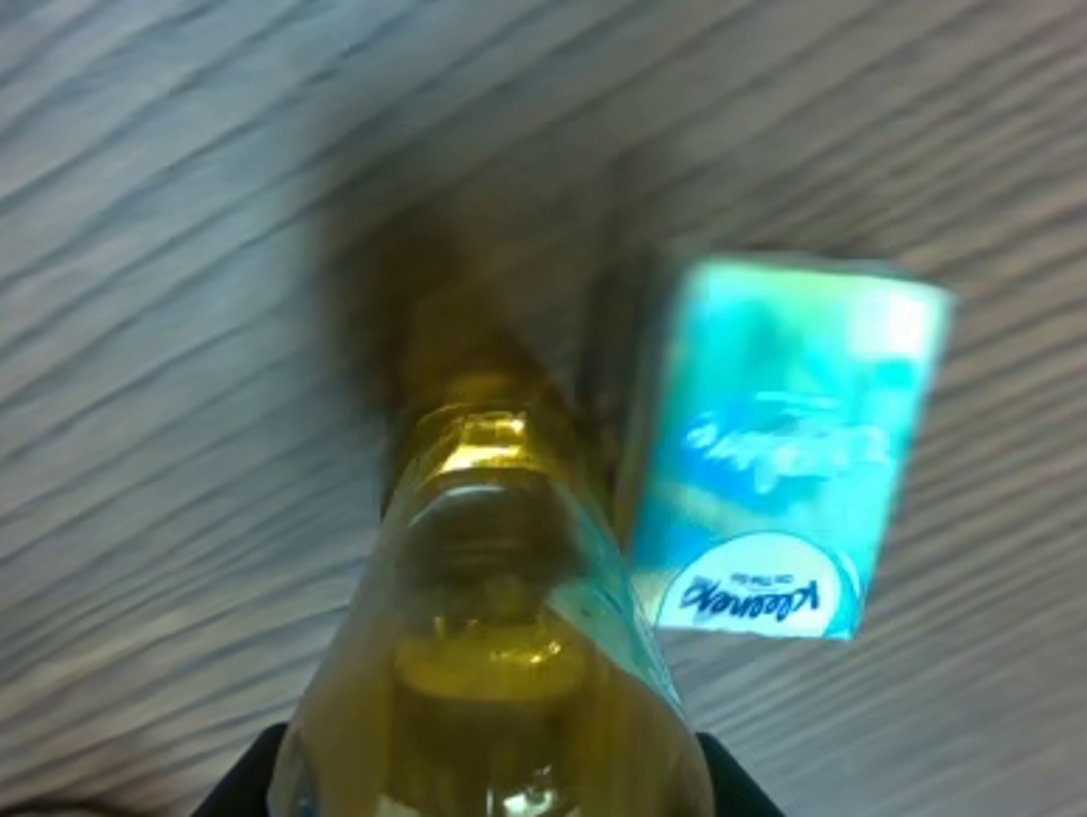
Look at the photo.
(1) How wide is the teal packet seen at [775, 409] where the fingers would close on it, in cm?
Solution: about 5.2 cm
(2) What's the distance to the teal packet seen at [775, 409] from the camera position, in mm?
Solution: about 169 mm
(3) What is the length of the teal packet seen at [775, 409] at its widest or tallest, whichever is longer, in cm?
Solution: about 7.4 cm
